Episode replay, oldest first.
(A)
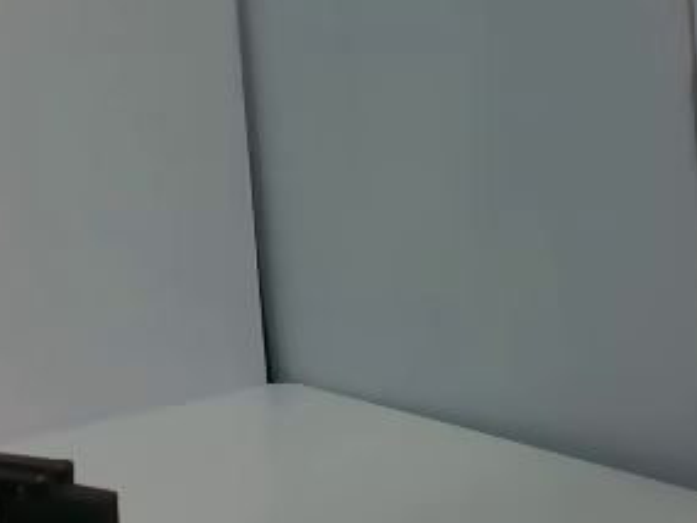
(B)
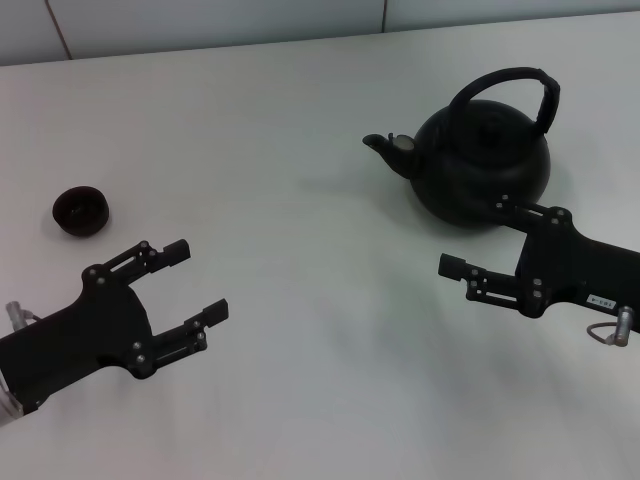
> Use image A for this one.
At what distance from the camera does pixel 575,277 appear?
79.0 centimetres, roughly.
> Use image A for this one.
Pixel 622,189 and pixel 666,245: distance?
Around 3.7 centimetres.
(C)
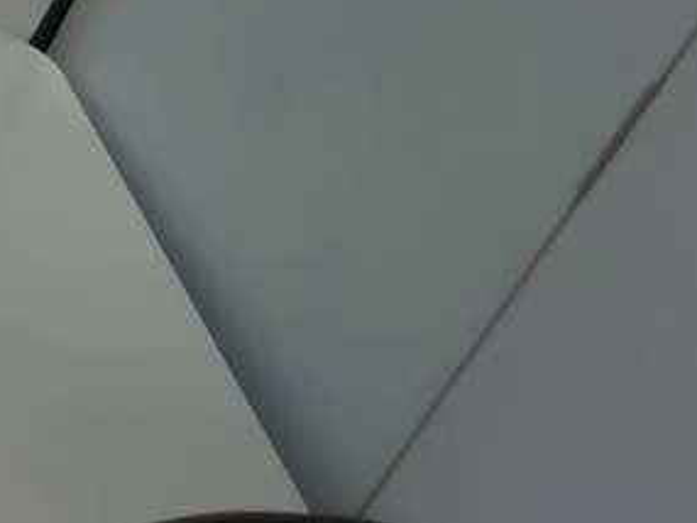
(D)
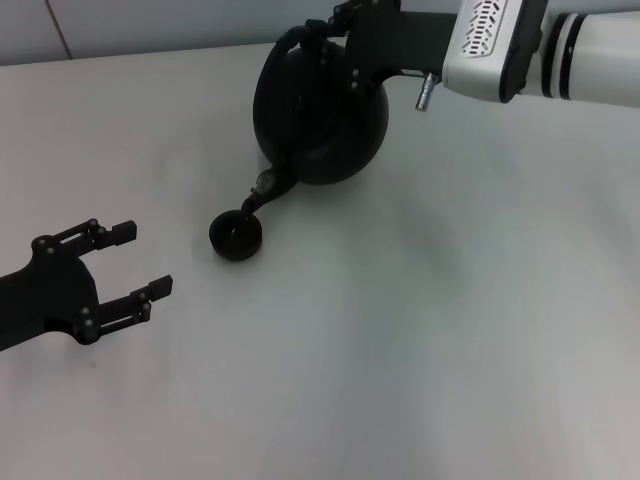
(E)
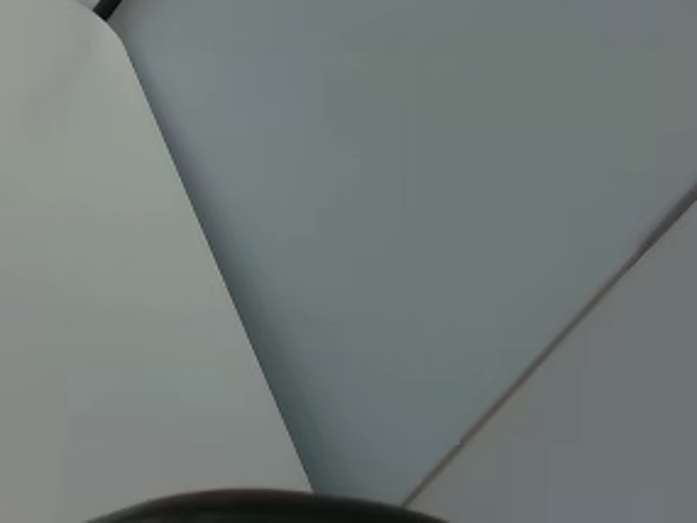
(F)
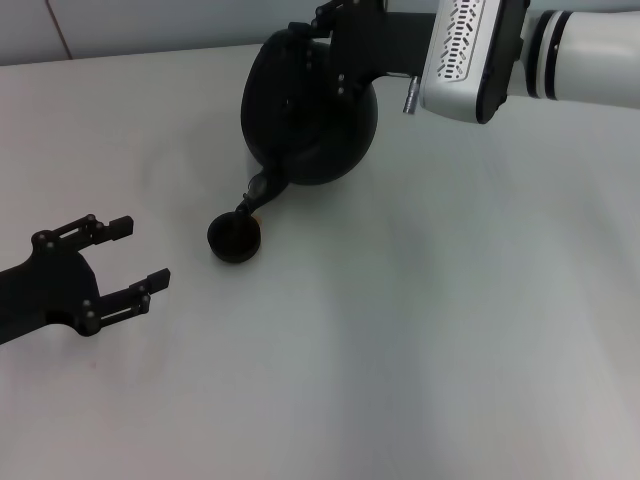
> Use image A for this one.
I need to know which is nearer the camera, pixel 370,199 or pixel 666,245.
Pixel 666,245 is nearer.
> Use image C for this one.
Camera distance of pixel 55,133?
It's about 72.7 centimetres away.
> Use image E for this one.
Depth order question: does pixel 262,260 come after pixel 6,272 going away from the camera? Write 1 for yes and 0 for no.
1
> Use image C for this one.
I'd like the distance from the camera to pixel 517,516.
50.4 centimetres from the camera.
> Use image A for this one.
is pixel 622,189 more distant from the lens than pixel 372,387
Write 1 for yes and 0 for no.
0
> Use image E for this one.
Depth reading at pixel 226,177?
70.4 centimetres, roughly.
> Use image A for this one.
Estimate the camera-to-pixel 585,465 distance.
Roughly 77.5 centimetres.
